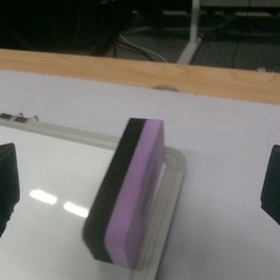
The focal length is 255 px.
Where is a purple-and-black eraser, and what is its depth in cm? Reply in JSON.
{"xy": [130, 193], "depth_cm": 16.4}
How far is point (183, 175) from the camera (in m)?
0.23
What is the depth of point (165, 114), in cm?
29.8
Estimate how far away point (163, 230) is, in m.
0.19
